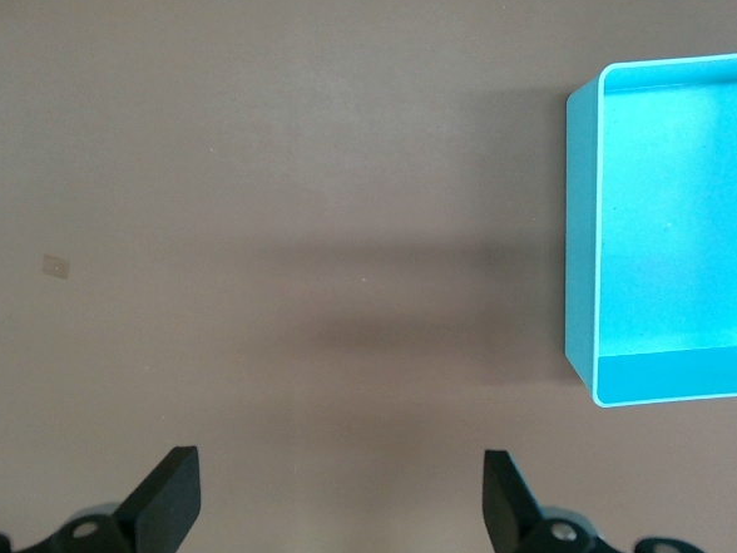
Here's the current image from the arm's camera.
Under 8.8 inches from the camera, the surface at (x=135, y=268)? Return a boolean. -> False
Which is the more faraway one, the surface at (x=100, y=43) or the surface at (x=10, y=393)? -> The surface at (x=10, y=393).
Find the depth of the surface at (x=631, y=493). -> 23.8 inches.
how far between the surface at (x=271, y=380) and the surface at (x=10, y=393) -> 12.6 inches.
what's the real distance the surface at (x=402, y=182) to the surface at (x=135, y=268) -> 12.5 inches.
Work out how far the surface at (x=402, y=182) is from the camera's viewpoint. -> 20.8 inches.
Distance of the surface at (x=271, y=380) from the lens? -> 22.8 inches.
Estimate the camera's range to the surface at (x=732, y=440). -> 23.1 inches.
